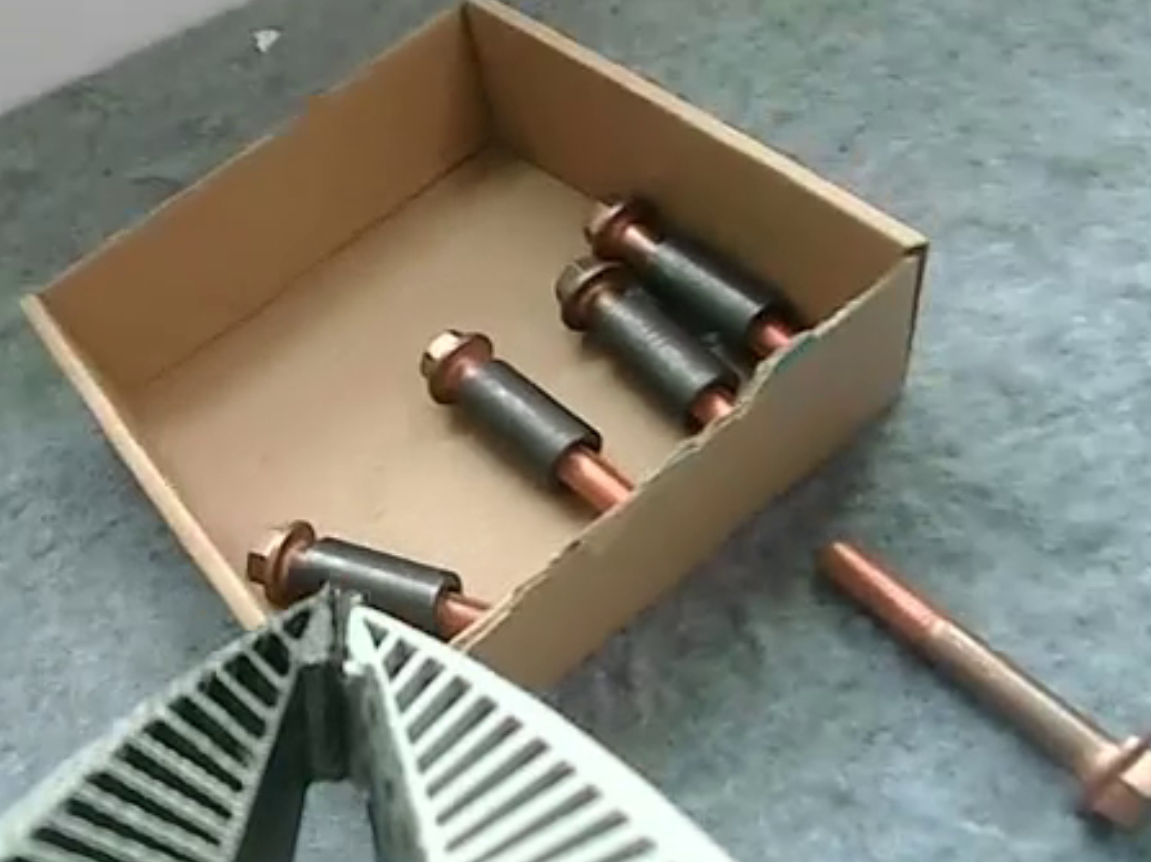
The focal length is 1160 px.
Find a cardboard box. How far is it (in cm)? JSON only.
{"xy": [243, 335], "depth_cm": 33.8}
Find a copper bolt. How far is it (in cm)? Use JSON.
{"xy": [1129, 780], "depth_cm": 20.0}
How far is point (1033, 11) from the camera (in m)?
0.33
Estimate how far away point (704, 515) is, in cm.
24.5
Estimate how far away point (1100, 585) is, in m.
0.23
